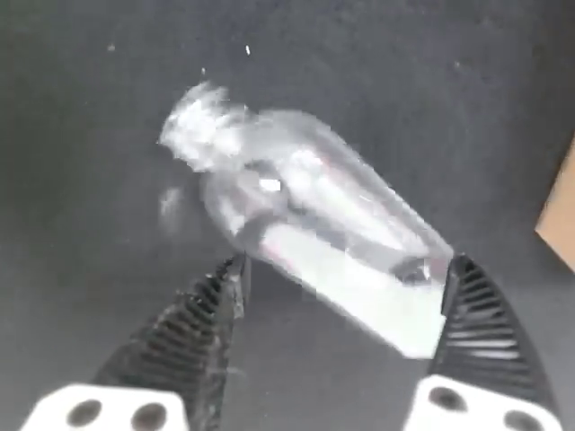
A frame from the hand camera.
How far away from the viewer does the spot at pixel 208,224 sit? Give it in mm.
=> 155 millimetres.
Which is at less depth: the spot at pixel 338,349 or the spot at pixel 505,26?
=> The spot at pixel 505,26.
What's farther from the viewpoint: the spot at pixel 264,377 or the spot at pixel 425,95?
=> The spot at pixel 264,377.
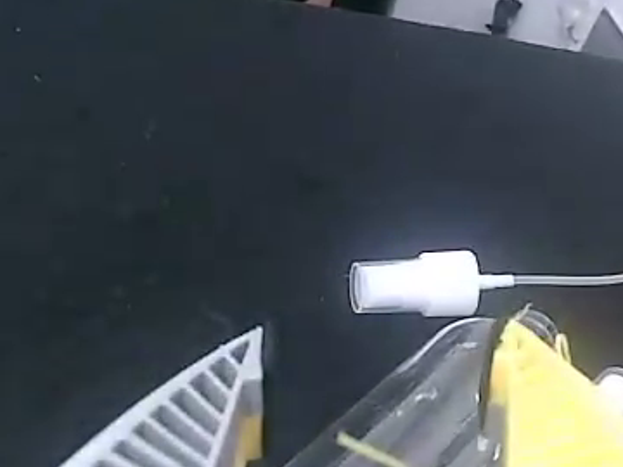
How far away from the viewer does the spot at pixel 166,400 sit? Give it in mm.
=> 110 millimetres.
Which is at less depth: the spot at pixel 94,310 or the spot at pixel 423,431?
=> The spot at pixel 423,431.
What's farther from the viewpoint: the spot at pixel 203,402 or the spot at pixel 99,40?
=> The spot at pixel 99,40.
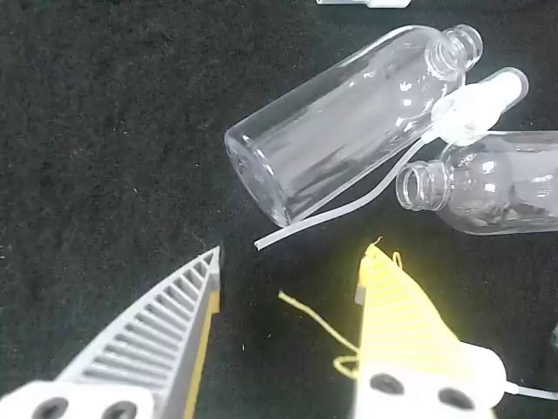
How far away from the viewer does the spot at pixel 316,120 sit? Give it in mm.
=> 136 millimetres.
Which is at less depth: the spot at pixel 511,188 or the spot at pixel 397,298?
=> The spot at pixel 397,298.
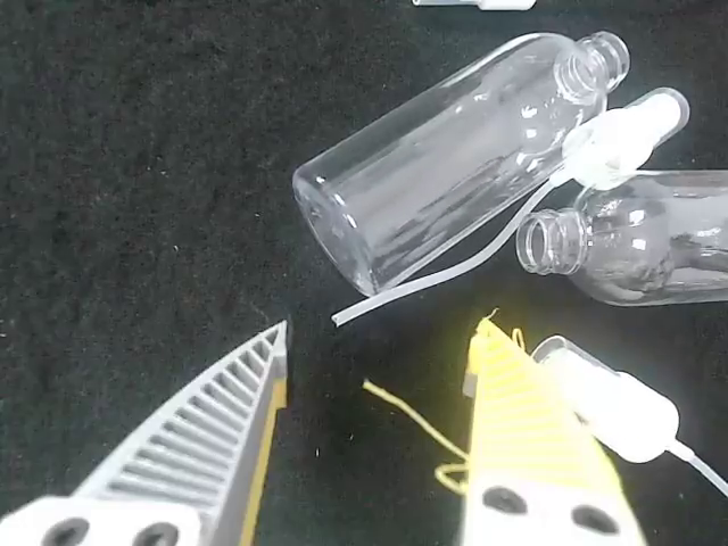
How far away from the viewer does the spot at pixel 676,342 sit? Give it in mm.
=> 178 millimetres.
Which is at less depth: the spot at pixel 297,516 or the spot at pixel 530,407?
=> The spot at pixel 530,407.
